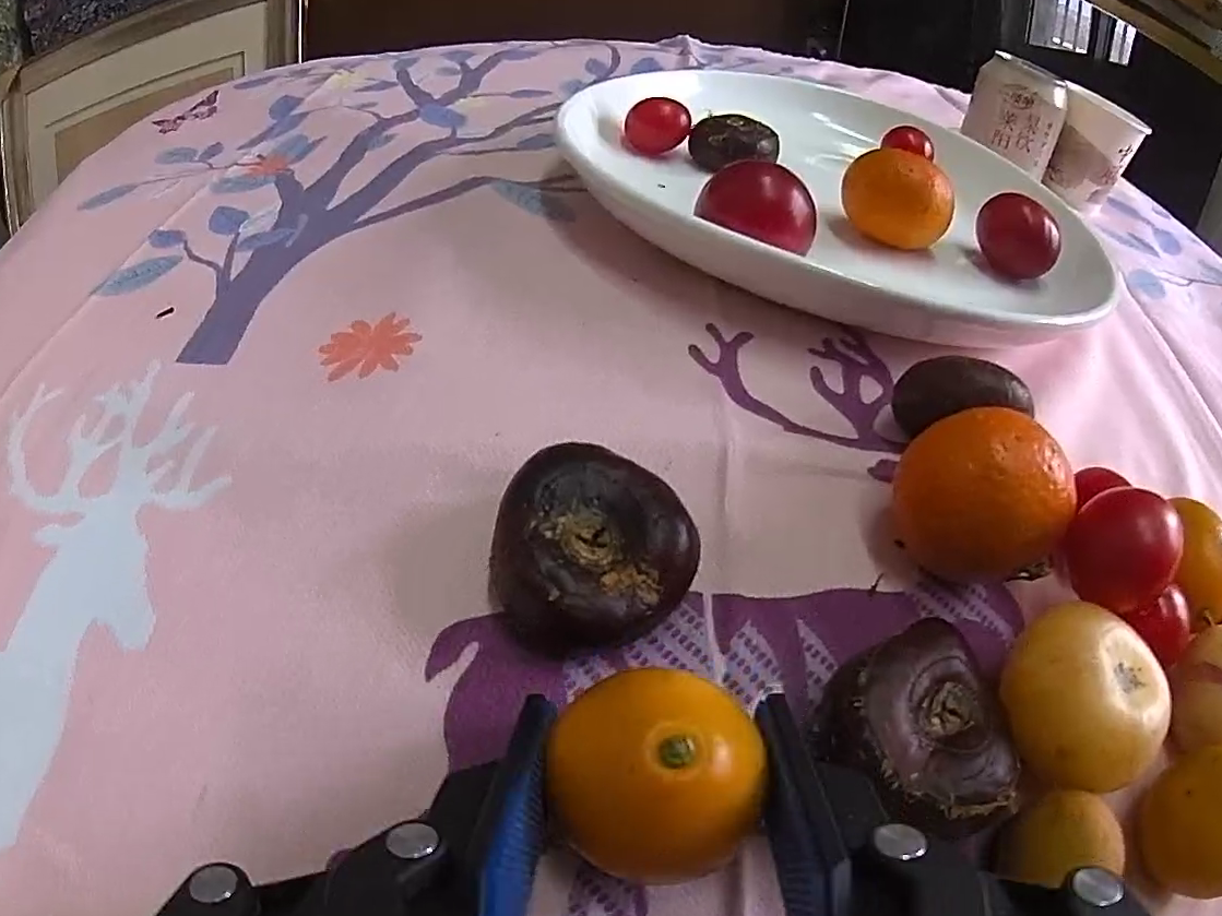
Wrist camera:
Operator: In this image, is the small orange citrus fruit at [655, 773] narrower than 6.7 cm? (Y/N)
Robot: Y
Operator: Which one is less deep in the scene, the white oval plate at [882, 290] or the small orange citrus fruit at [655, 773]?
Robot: That's the small orange citrus fruit.
